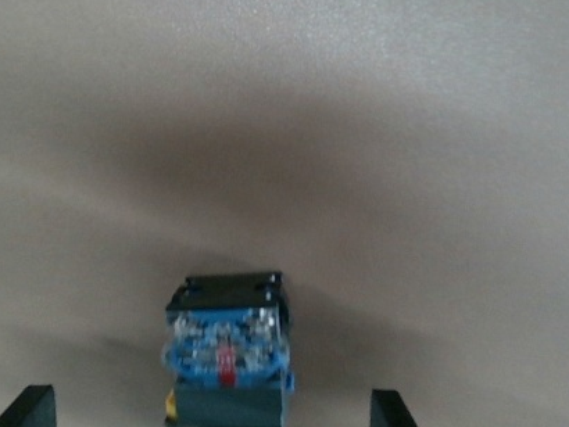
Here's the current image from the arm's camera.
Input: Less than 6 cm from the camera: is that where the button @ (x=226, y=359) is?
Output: no
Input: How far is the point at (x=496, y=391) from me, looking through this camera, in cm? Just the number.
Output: 18.2
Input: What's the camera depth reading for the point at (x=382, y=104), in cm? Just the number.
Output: 15.8
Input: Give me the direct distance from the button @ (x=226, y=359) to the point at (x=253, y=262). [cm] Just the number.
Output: 3.4
